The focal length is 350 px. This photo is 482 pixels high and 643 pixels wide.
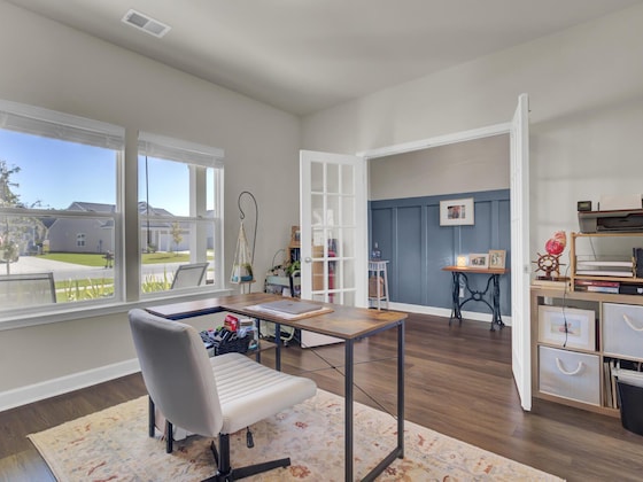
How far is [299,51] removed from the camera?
10.1ft

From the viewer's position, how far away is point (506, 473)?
5.77ft

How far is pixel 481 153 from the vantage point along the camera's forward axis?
16.2 feet

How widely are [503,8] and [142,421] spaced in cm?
370

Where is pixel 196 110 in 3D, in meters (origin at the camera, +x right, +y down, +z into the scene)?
(-1.24, -1.29, 3.48)

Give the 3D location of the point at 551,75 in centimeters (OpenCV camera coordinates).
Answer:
(182, -131, 286)

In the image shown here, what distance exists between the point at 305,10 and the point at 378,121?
62.6 inches

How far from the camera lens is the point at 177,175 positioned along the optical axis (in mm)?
3397

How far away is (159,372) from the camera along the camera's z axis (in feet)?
4.73

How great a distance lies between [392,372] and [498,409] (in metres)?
0.88

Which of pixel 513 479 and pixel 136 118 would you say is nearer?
pixel 513 479

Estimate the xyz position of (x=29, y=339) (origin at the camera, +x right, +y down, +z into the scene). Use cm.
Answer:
(-207, 70, 245)

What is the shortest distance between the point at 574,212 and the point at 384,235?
3310mm

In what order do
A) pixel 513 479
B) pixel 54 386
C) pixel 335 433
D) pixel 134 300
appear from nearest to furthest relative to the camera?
1. pixel 513 479
2. pixel 335 433
3. pixel 54 386
4. pixel 134 300

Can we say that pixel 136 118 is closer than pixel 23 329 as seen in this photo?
No

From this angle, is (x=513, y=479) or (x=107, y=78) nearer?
(x=513, y=479)

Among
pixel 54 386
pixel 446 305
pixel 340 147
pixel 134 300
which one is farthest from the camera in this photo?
pixel 446 305

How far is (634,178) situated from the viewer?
8.37 ft

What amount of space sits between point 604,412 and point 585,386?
0.57 feet

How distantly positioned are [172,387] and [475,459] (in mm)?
1569

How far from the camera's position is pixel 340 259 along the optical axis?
3869 millimetres

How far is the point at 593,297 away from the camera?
2357 millimetres

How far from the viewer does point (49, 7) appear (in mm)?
2424
